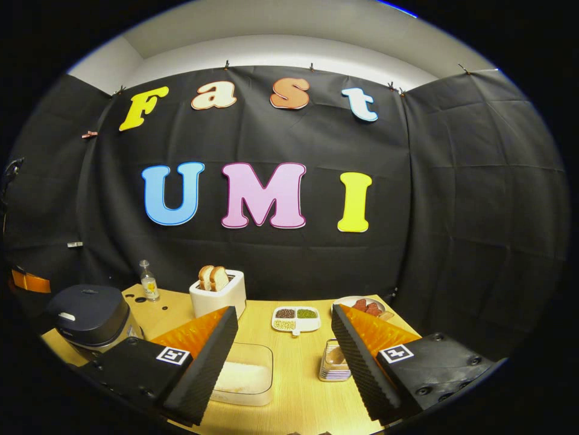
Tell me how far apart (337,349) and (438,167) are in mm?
1067

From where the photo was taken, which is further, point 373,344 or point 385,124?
point 385,124

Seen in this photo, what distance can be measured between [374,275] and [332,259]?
0.956ft

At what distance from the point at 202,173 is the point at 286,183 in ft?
1.311

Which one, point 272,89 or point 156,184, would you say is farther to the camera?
point 272,89

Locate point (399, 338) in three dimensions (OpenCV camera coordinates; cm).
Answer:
(6.4, 7.7, 7.5)

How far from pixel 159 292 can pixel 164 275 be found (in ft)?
0.377

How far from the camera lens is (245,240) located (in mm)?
858

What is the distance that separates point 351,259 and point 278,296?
1.397ft

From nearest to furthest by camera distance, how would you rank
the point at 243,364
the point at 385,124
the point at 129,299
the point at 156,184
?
the point at 243,364 < the point at 129,299 < the point at 156,184 < the point at 385,124

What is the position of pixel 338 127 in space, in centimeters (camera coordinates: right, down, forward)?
(26.6, -55.0, 91.2)

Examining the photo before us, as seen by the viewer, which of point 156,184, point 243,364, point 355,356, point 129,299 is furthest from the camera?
point 156,184

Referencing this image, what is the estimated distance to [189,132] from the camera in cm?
80.1

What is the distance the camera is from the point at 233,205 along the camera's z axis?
0.847 m

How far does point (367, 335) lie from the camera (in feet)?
0.283

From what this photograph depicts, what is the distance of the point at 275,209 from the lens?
87.4 cm

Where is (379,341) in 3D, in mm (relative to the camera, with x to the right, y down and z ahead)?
(50, 77, 77)

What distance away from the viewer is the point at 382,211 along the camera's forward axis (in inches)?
37.41

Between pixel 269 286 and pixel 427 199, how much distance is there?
99.0 cm

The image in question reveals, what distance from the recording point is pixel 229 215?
84.5 cm

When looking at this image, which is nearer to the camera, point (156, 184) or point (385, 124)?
point (156, 184)

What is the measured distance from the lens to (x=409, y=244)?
0.957 meters

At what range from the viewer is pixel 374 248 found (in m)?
0.948
